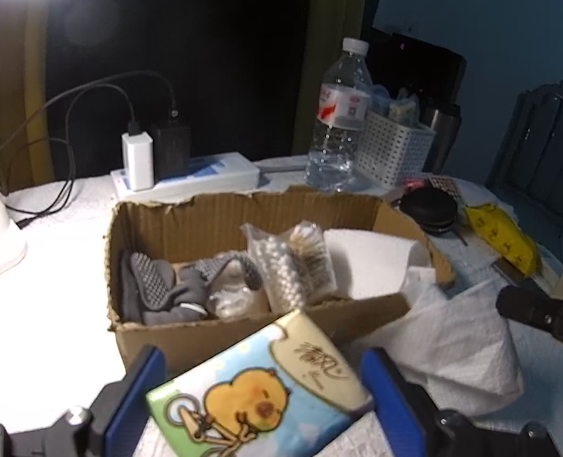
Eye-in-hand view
(1) What's the camera depth reading for the surface at (476, 299) in centimetres?
Solution: 18.2 cm
(2) What's the camera depth reading for the surface at (428, 114) in centimetres?
Solution: 54.3 cm
(3) What's the camera depth reading for the surface at (94, 349) in centimetres?
Solution: 19.4 cm
(4) What's the camera depth reading for the surface at (191, 418) in centimetres?
Solution: 7.8 cm
(5) What's the camera depth reading for the surface at (199, 386) in centimetres?
Solution: 8.5 cm
(6) What's the camera depth reading for the surface at (283, 125) in centimetres?
Solution: 105.3 cm
(7) What's the 3D distance the surface at (94, 349) to the surface at (283, 125) in centimetres?
Solution: 97.4 cm
